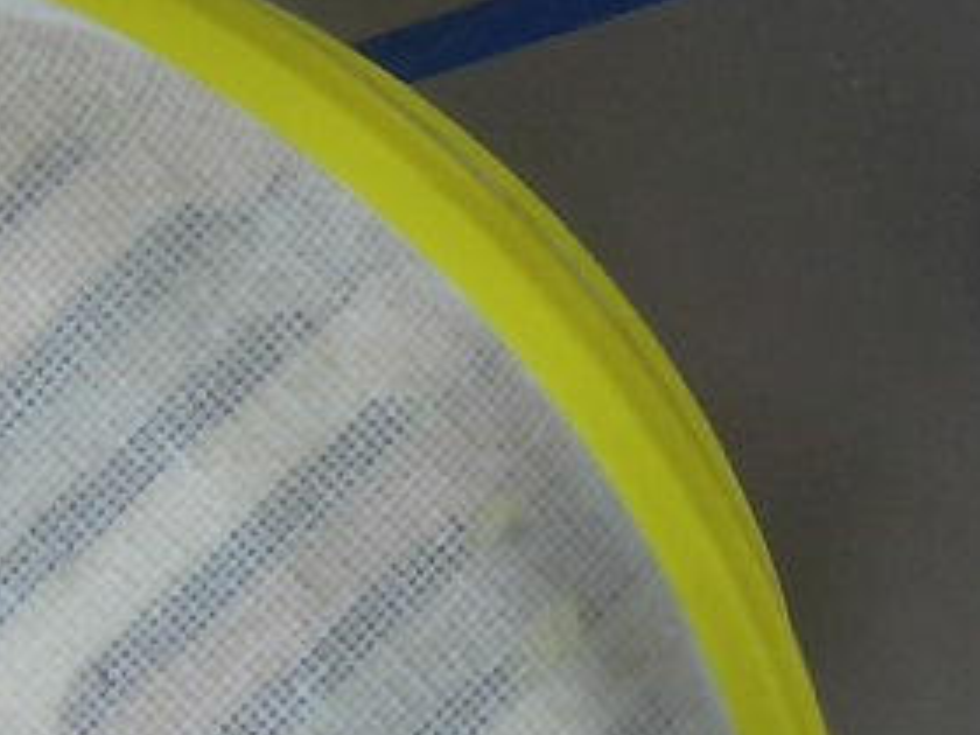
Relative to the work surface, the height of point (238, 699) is 0.125 m.
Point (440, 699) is 0.127 m above the work surface.
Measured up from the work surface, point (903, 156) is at 0.000 m.
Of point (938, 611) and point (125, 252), point (125, 252) is higher.
